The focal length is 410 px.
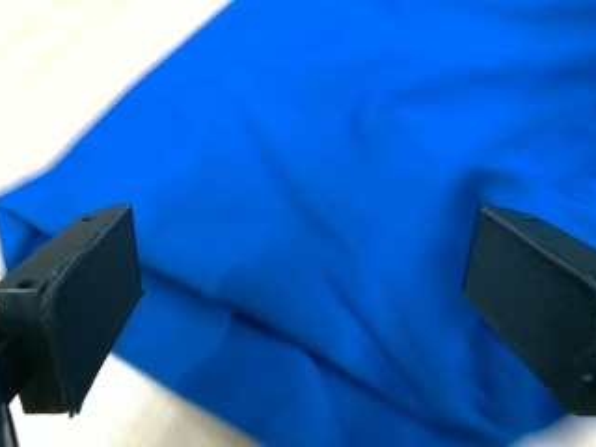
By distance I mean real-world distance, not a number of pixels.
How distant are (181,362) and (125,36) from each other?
15.8 centimetres

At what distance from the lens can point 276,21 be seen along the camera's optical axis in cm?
19.1

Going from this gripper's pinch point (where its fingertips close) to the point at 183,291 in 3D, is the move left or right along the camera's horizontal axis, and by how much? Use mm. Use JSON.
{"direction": "left", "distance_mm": 38}

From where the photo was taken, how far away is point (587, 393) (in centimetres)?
7.0

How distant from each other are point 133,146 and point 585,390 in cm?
15.7

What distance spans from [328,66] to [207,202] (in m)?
0.081

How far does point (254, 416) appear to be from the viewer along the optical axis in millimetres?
117

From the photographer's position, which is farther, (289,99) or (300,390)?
(289,99)

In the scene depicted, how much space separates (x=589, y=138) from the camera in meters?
0.160

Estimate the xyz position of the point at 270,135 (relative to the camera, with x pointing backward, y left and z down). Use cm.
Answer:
(-15.6, 1.1, -3.4)

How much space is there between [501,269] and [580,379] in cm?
2.5

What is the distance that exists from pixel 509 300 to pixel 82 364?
0.278 feet

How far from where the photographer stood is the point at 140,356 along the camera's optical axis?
12.6cm

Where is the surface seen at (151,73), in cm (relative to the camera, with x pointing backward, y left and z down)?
(-17.9, 6.7, -6.8)

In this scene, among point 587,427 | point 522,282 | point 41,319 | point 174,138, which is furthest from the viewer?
point 174,138

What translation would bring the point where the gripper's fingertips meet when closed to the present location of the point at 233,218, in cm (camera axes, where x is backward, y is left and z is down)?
(-2.9, 2.4, -0.4)

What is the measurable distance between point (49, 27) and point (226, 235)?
0.157 metres

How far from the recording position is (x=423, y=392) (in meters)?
0.109

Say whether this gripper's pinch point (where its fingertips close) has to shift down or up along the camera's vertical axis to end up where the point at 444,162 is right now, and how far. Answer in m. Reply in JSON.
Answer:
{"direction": "up", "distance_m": 0.024}

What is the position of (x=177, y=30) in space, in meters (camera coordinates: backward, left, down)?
(-0.192, 0.059, -0.094)

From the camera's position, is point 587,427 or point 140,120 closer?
point 587,427

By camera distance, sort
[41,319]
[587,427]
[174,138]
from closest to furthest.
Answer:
[41,319]
[587,427]
[174,138]

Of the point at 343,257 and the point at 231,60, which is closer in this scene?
the point at 343,257

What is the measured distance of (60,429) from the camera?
118 mm

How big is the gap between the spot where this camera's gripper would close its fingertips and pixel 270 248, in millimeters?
25

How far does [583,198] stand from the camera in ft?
0.473

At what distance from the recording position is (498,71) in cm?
17.5
